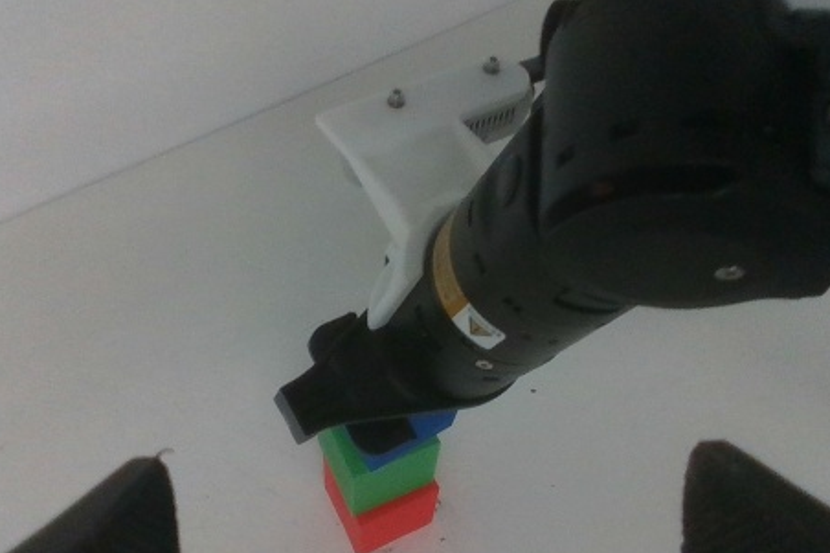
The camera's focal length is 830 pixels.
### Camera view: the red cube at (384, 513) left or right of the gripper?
Left.

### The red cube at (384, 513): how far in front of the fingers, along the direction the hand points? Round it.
About 28 centimeters.

